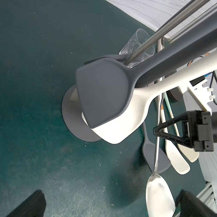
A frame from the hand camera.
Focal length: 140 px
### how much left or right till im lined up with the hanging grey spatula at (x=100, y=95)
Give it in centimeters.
Left by 1.8 centimeters.

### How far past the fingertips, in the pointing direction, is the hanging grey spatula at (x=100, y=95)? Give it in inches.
5.5 inches.

